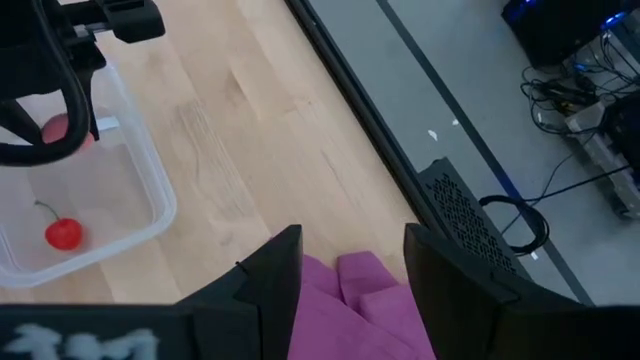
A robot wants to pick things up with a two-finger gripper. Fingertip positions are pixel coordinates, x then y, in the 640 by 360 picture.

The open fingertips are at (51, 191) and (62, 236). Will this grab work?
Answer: No

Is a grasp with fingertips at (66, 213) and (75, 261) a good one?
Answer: Yes

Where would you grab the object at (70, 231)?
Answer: [[51, 262], [89, 212]]

